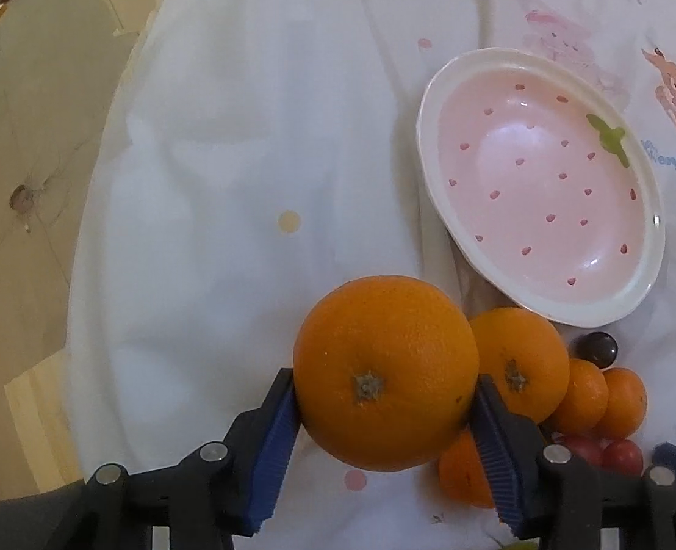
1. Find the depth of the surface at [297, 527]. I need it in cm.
Looks like 14 cm.
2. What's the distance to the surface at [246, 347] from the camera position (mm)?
161 mm.
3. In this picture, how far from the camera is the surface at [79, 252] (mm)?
About 190 mm.
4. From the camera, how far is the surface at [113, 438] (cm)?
Maybe 15 cm.
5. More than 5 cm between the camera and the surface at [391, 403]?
yes
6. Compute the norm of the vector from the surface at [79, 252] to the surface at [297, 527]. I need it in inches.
It's about 8 in.
